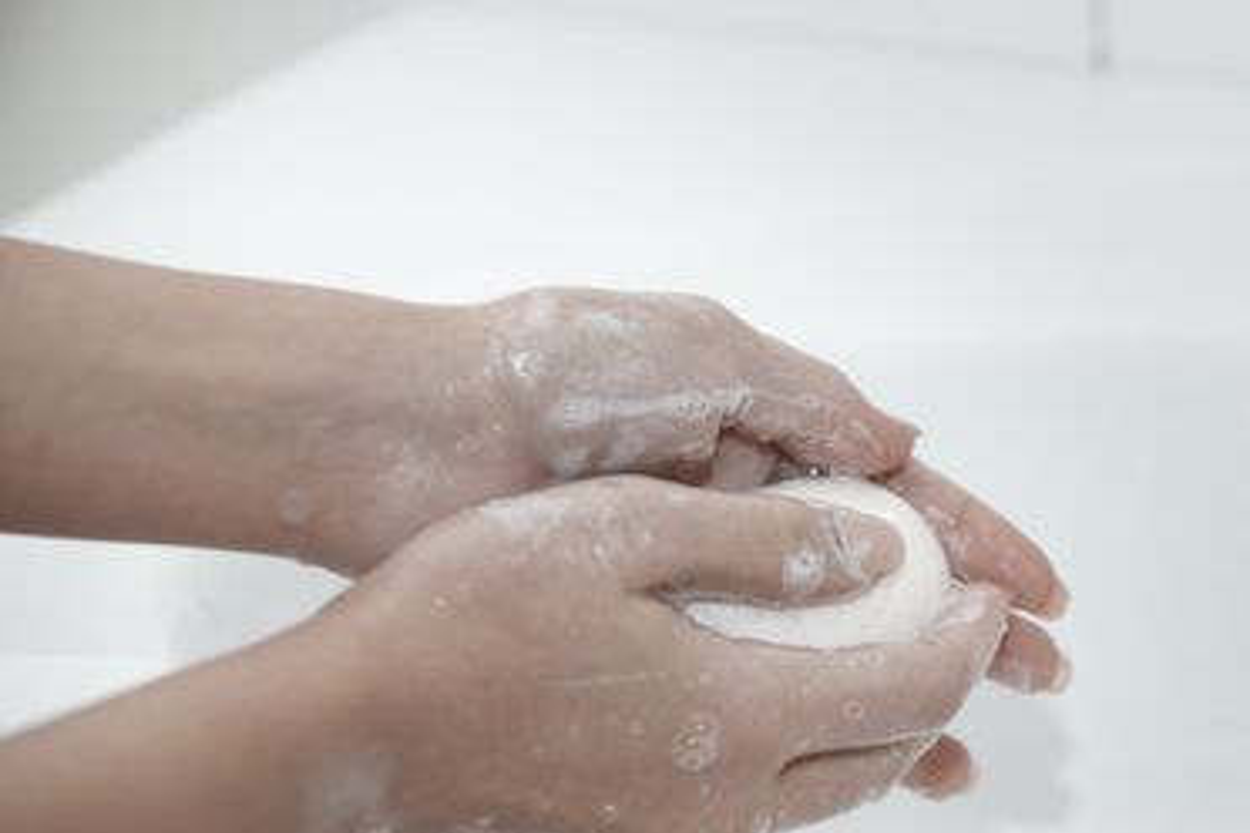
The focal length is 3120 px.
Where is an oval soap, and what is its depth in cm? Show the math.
Position in the image: (865, 609)
Endpoints: (714, 629), (942, 545)
Apparent span = √((942 − 714)² + (629 − 545)²) = 243 px
Physical span ≈ 6.3 cm
Distance from the camera = focal length × physical span / apparent span = 3120 × 6.3 / 243 = 80.9 cm
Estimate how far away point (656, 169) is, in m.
1.07
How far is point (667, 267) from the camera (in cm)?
101.8
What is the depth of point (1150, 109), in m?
1.09
